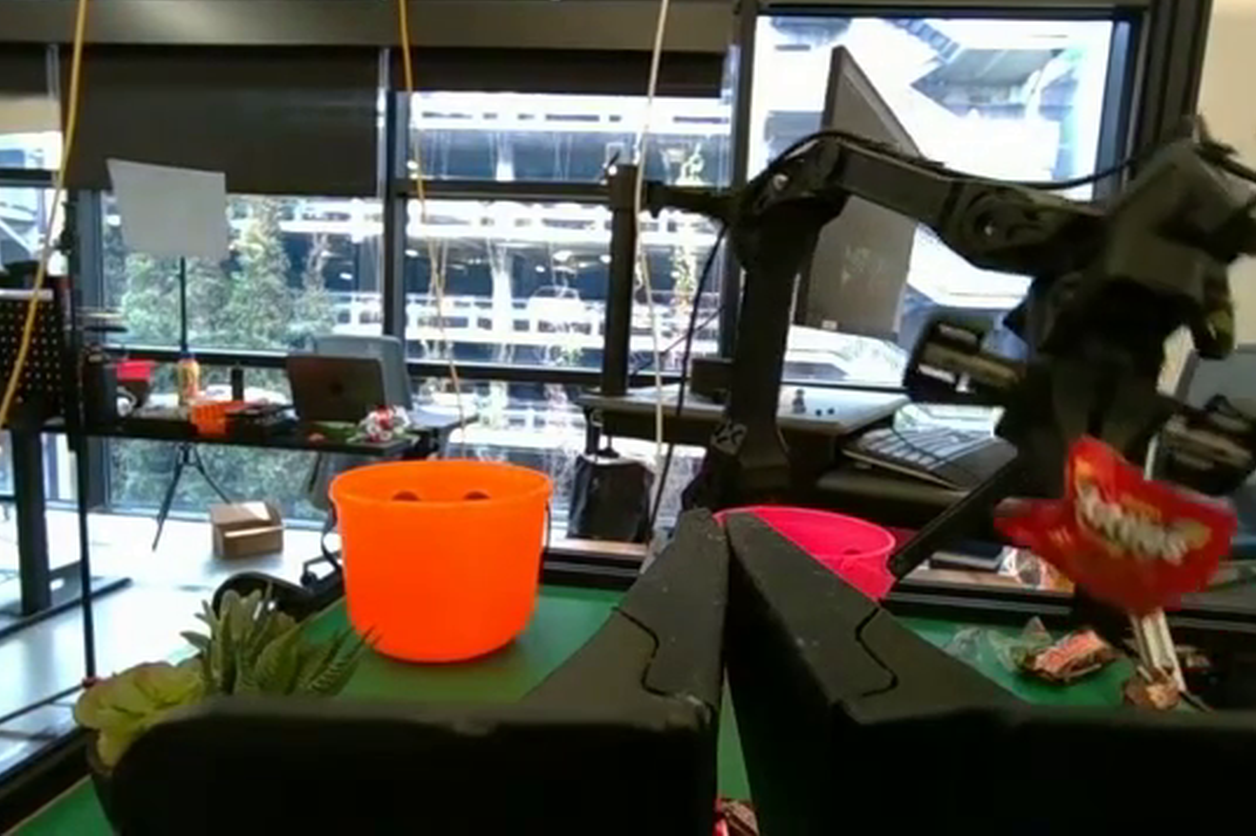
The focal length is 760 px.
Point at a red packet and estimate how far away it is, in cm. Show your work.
Position in the image: (1137, 535)
Endpoints: (1085, 589), (1142, 476)
Size in the image = √((1142 − 1085)² + (589 − 476)²) = 127 px
Physical size ≈ 6.0 cm
Depth = focal length × physical size ÷ size in the image = 760 × 6.0 ÷ 127 = 35.9 cm
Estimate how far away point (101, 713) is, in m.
0.362
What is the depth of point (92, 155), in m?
3.383
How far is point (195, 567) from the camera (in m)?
3.172
